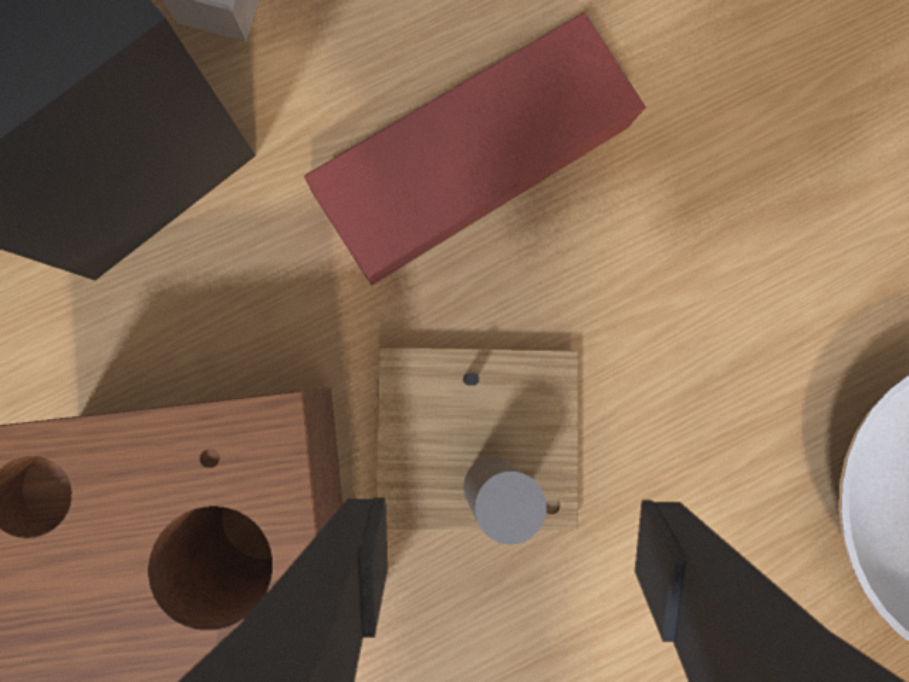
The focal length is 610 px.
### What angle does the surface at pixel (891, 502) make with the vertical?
90 deg

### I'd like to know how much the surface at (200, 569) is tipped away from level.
90 deg

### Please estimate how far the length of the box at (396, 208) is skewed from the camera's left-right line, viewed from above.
33 deg

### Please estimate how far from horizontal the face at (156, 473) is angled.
0 deg

